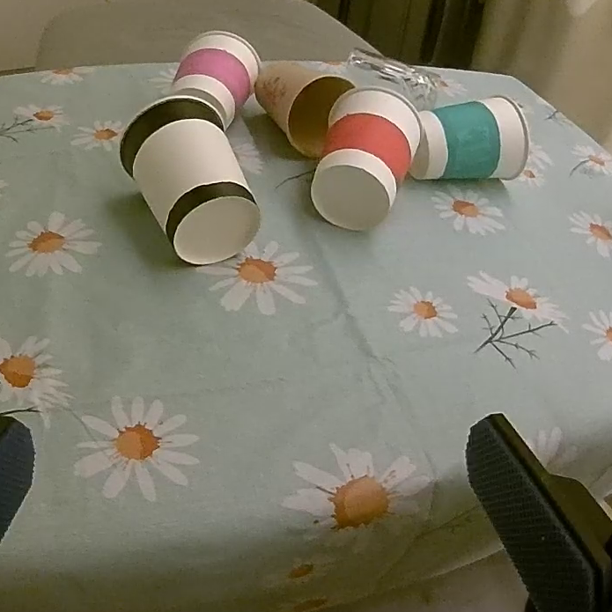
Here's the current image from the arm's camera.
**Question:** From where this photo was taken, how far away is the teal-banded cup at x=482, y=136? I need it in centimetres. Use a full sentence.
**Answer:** Measured from the camera, the teal-banded cup at x=482, y=136 is 38.8 cm away.

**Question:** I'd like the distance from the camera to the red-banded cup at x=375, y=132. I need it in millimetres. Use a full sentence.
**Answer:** The camera sees the red-banded cup at x=375, y=132 at a depth of 350 mm.

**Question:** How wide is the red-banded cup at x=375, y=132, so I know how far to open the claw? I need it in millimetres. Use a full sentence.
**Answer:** To fit around the red-banded cup at x=375, y=132, the fingers should spread 58 mm.

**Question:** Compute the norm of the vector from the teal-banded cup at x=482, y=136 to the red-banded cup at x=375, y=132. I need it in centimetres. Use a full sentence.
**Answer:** The 3D distance between the teal-banded cup at x=482, y=136 and the red-banded cup at x=375, y=132 comes to 10.5 cm.

